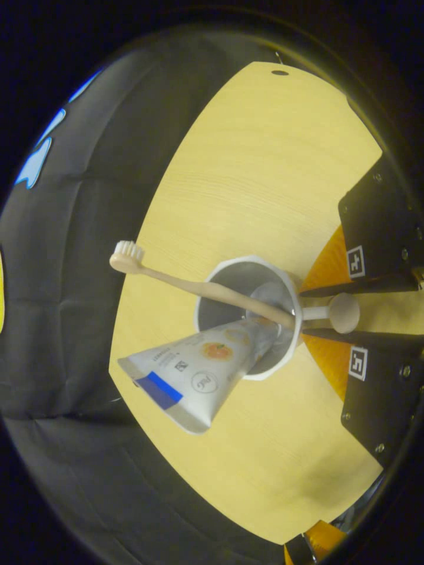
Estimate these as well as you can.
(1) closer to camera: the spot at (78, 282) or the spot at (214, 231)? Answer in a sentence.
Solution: The spot at (214, 231) is the nearer one.
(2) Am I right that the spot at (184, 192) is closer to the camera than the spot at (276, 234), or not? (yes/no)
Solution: No.
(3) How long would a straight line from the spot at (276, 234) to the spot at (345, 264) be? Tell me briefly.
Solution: roughly 14.4 cm
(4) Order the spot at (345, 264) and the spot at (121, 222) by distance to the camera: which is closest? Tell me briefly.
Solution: The spot at (345, 264), I think.
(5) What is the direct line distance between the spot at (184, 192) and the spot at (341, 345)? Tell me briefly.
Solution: Roughly 33.3 cm.
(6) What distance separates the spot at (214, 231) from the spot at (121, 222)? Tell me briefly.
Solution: Looks like 26.3 cm.
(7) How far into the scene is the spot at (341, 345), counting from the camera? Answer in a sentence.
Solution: The depth is 7.2 cm.
